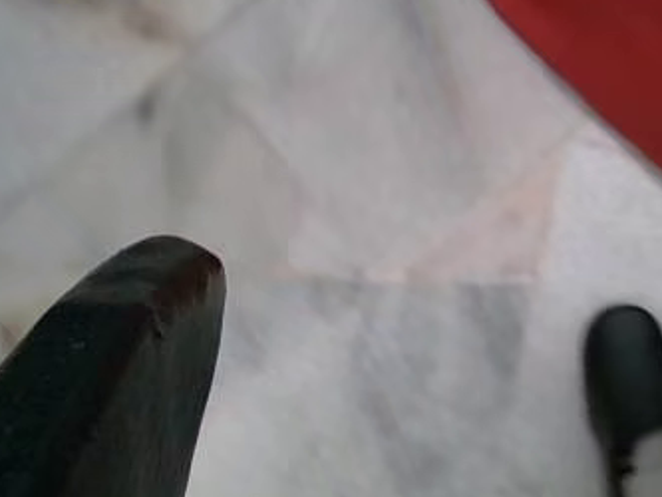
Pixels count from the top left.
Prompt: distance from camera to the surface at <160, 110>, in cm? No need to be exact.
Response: 71 cm.

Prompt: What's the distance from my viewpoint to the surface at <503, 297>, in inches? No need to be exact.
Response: 25 in.

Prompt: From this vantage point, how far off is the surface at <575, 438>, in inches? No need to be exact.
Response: 24 in.

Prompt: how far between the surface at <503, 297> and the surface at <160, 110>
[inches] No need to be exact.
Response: 13 in.

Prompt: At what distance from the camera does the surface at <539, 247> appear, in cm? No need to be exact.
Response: 63 cm.

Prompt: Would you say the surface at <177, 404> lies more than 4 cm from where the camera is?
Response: Yes.

